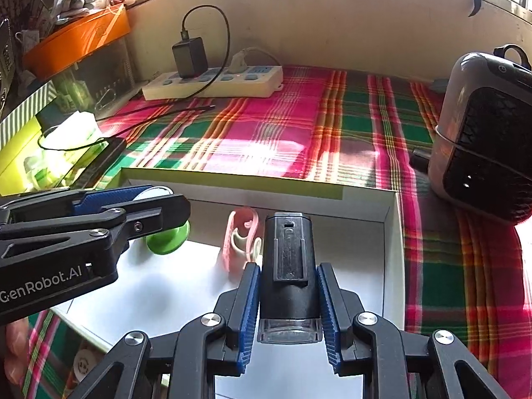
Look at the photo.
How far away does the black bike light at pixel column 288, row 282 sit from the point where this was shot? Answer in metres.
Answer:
Close to 0.104 metres.
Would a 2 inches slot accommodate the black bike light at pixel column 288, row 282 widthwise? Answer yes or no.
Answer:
Yes
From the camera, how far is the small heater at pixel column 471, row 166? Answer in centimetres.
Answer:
About 15.5 centimetres.
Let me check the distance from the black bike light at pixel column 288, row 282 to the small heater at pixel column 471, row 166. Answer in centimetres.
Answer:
I get 16.1 centimetres.
